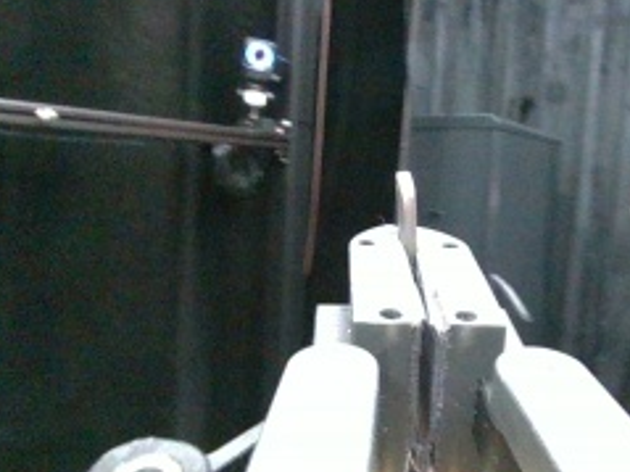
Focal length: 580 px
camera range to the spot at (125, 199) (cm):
133
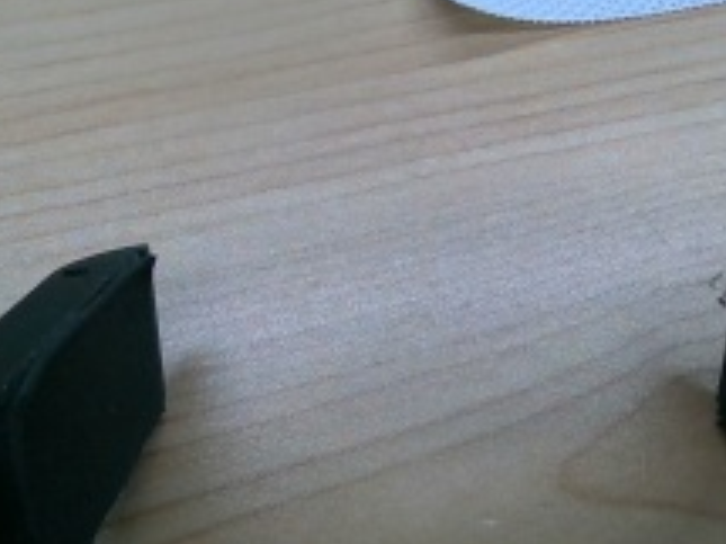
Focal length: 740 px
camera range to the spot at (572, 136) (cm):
12
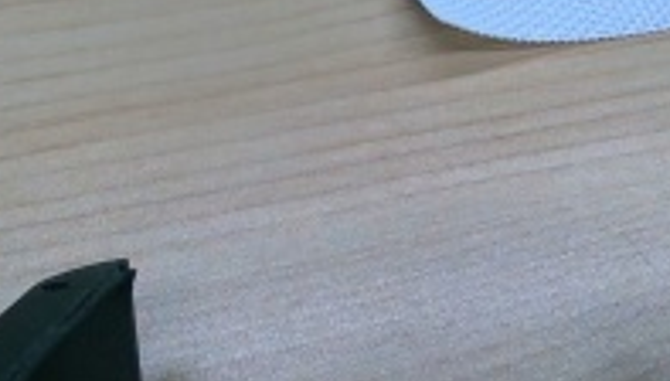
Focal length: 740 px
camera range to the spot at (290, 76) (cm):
14
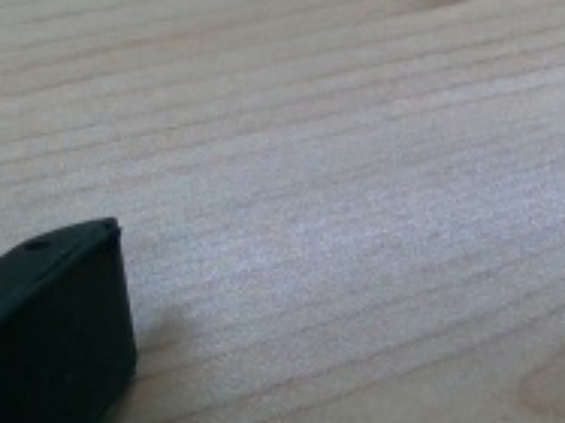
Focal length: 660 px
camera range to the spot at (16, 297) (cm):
7
